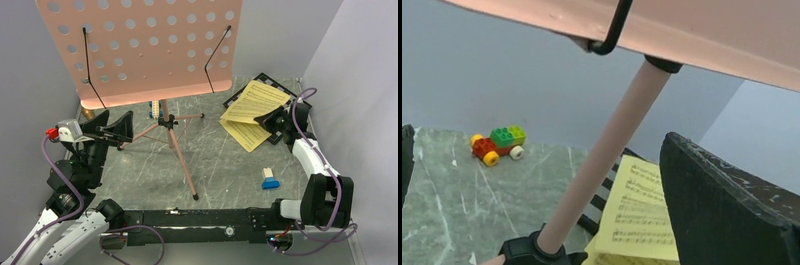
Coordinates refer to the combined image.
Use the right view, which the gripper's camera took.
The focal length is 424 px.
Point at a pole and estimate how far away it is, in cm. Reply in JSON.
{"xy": [609, 144], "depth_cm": 27.9}
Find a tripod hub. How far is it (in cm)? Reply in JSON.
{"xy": [536, 259], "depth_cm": 32.4}
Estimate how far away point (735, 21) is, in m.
0.193
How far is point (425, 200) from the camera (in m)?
0.641
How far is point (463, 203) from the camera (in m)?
0.668
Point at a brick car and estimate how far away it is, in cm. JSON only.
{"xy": [498, 143], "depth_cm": 78.0}
